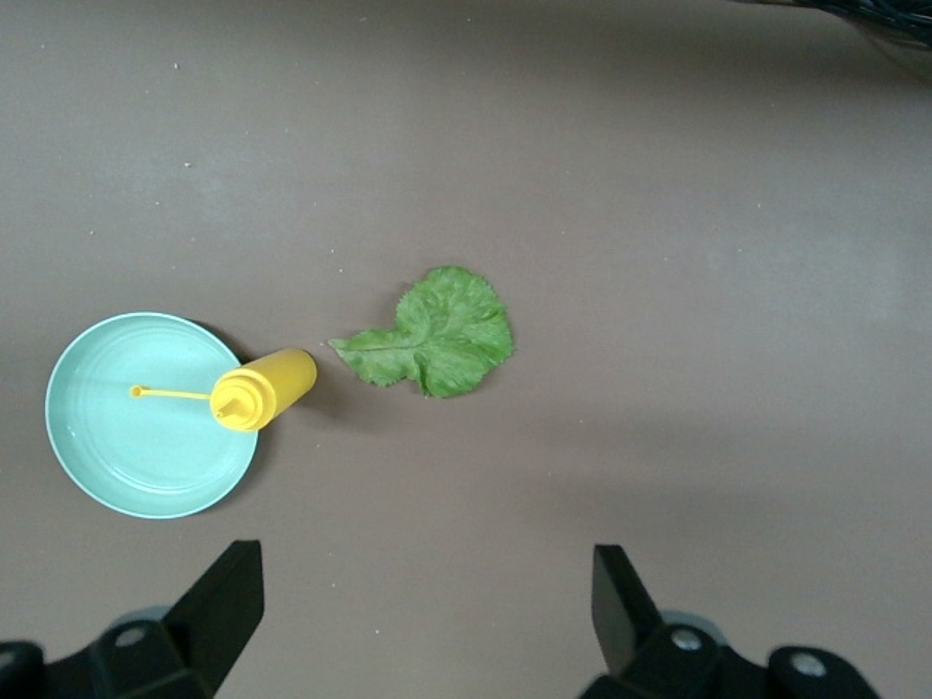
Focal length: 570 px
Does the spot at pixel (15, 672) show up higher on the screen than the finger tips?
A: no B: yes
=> A
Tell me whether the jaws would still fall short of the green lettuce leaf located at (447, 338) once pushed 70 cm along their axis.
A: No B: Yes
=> A
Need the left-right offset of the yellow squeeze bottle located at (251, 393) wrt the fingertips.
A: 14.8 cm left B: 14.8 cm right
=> A
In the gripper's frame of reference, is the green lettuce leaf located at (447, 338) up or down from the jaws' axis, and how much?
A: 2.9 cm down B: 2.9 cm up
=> B
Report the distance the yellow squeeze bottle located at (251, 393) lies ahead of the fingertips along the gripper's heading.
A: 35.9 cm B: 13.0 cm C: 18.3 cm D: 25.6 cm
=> D
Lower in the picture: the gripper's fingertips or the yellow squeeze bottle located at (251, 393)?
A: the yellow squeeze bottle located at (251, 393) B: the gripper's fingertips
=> B
